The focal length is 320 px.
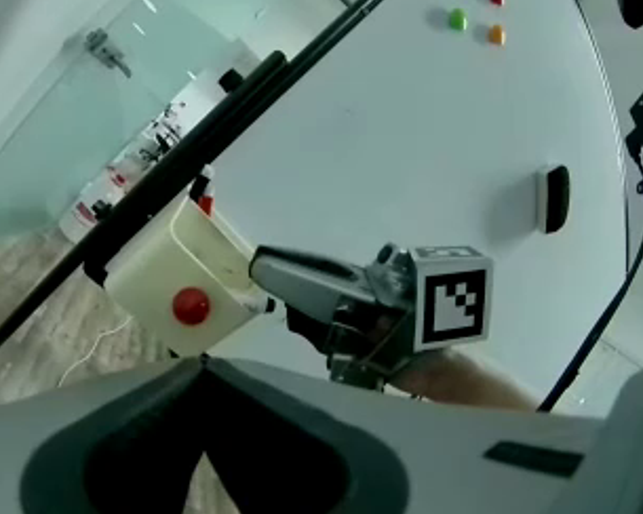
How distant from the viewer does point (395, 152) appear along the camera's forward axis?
1.289ft

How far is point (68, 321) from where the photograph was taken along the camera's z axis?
1115 millimetres

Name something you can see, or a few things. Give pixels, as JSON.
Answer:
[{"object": "black eraser", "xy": [555, 201]}]

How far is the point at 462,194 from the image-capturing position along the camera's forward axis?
465 millimetres

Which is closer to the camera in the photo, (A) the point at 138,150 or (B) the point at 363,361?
(B) the point at 363,361

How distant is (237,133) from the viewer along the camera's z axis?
304 mm

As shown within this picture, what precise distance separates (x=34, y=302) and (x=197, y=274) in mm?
236

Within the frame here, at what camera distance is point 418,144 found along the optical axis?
0.40 m

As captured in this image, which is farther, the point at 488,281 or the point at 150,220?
the point at 150,220

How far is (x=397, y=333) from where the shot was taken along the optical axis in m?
0.26

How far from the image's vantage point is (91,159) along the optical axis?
1.16 m

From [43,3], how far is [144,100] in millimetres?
839

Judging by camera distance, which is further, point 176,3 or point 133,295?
point 176,3

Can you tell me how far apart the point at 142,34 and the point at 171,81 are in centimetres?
48.7

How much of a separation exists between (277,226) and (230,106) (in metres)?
0.14

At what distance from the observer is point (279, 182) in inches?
13.64

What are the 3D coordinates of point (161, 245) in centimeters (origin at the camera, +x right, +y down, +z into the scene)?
(-12.1, -0.6, 22.3)

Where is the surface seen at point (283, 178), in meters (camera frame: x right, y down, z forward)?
(-0.039, -0.087, 0.346)
